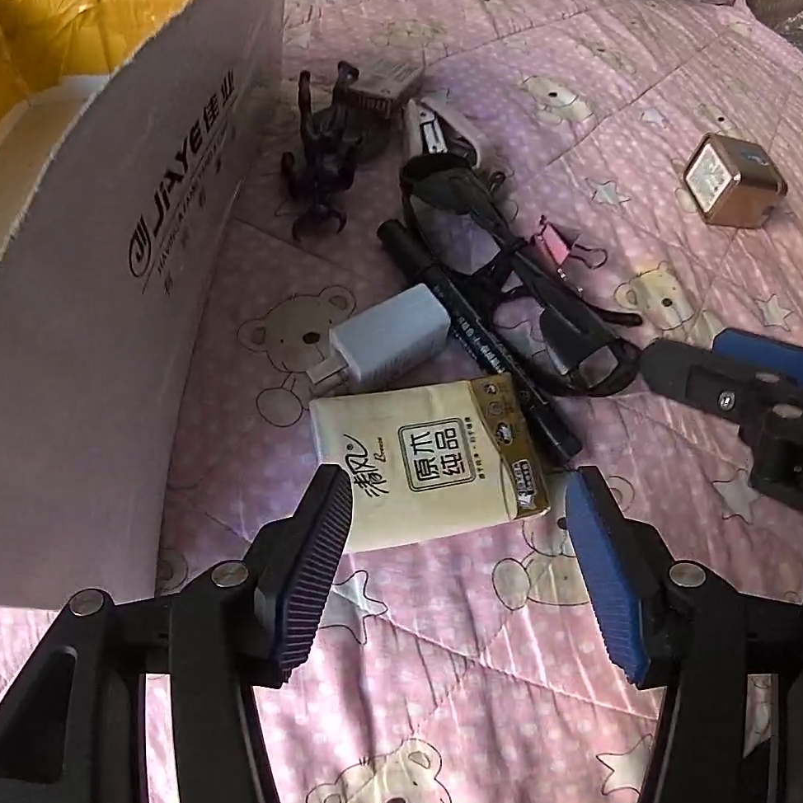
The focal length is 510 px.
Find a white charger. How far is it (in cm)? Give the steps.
Location: (388, 335)
Edge pixels: (310, 380), (447, 312)
Size in pixels = sqrt((447 - 310)**2 + (380 - 312)**2) = 153 px
Physical size ~ 6.0 cm
Distance from the camera = focal length * physical size / size in pixels = 510 * 6.0 / 153 = 20.0 cm
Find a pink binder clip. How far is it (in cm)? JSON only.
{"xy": [561, 249], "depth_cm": 24.6}
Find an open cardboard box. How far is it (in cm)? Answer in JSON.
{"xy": [46, 282], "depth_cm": 8.2}
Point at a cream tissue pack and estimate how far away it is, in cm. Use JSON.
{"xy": [425, 463], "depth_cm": 16.6}
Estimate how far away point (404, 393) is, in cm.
17.6
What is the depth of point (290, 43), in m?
0.324
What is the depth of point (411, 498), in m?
0.160
